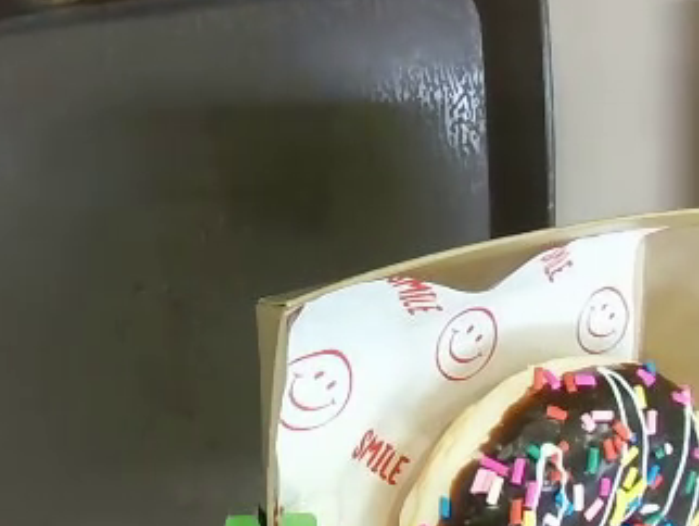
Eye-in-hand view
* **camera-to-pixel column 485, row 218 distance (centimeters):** 31.3
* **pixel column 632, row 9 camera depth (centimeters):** 30.0
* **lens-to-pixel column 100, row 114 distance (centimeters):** 28.4
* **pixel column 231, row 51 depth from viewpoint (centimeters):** 28.4
